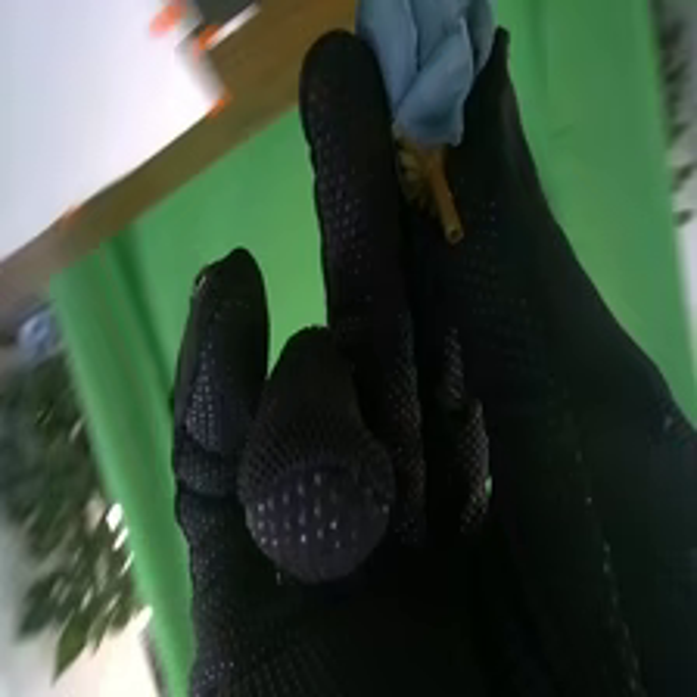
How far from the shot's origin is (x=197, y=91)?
283 mm

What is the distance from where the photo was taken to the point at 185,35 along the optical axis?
0.757 ft

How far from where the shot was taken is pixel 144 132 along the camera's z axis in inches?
11.32

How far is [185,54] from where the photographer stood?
0.243m

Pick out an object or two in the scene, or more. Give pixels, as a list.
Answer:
- small brownish stalk (446, 203)
- bluish bloom (424, 63)
